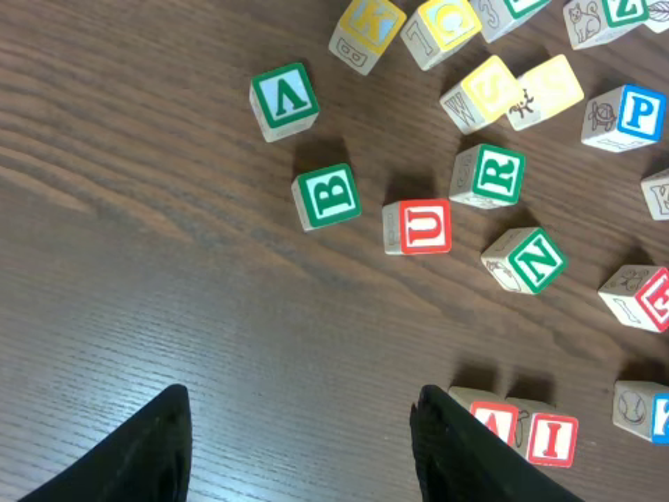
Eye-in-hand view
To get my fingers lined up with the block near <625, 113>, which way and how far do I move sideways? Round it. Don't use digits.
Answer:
Right: twenty centimetres.
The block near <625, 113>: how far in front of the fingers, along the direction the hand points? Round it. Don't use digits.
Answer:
Twenty-one centimetres.
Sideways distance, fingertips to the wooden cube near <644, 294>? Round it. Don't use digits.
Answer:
Right: twenty-one centimetres.
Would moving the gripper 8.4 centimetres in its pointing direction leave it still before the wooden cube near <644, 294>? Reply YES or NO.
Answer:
YES.
